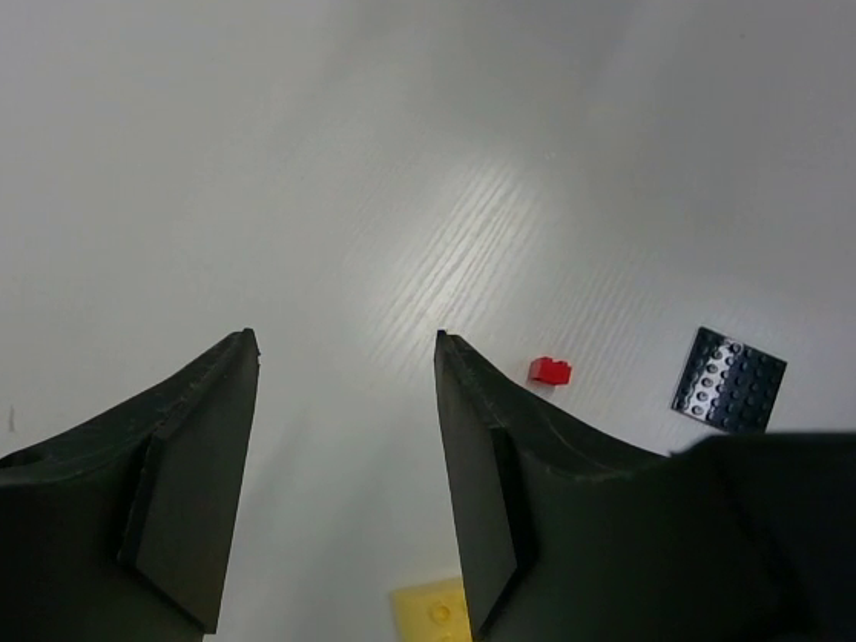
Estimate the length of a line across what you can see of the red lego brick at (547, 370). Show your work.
Real size ≈ 1.9 cm
Edges: (531, 366), (570, 376)
Apparent size = sqrt((570 - 531)^2 + (376 - 366)^2) = 40 px
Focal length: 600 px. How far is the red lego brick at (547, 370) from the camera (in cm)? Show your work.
Depth = focal length * real size / apparent size = 600 * 1.9 / 40 = 28.5 cm
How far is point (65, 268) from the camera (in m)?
0.345
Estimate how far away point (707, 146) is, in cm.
34.4
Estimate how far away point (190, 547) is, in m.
0.098
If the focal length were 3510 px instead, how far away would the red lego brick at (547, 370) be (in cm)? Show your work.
Depth = focal length * real size / apparent size = 3510 * 1.9 / 40 = 166.7 cm
